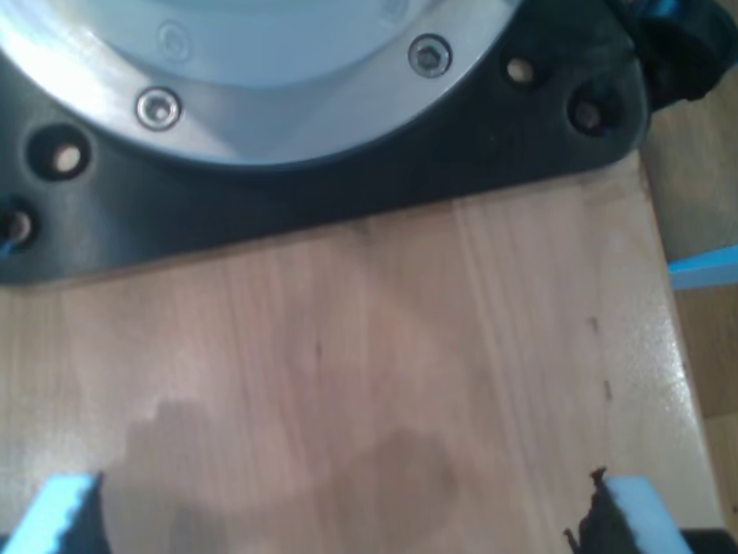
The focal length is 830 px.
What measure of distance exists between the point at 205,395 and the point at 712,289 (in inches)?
36.28

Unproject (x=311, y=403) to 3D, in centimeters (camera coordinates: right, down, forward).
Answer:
(-1.2, 2.7, 17.5)

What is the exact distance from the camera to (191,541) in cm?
17.2

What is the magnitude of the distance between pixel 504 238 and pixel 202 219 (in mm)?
64

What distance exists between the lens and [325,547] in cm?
17.4

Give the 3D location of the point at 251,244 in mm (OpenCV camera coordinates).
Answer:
(-25, -7, 176)

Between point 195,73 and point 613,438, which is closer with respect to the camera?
point 195,73

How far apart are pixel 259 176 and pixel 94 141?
0.105 ft

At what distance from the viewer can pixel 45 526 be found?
0.111 metres

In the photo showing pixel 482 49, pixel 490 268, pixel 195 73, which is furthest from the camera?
pixel 490 268

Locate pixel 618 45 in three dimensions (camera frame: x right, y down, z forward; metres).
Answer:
(0.054, -0.050, 0.181)

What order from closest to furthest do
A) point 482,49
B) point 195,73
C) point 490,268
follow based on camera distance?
point 195,73 < point 482,49 < point 490,268

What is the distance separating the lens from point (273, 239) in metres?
0.176

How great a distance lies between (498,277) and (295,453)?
0.187 ft

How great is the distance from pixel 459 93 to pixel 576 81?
3.1 cm

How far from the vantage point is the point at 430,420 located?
0.177 metres

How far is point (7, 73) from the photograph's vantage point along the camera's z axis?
6.53 inches

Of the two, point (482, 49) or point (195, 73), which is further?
point (482, 49)

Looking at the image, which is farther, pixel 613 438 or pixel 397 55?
pixel 613 438

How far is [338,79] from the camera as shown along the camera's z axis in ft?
0.440

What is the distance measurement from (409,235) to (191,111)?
53mm

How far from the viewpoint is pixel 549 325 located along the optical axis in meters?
0.179

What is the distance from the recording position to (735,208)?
3.347 ft
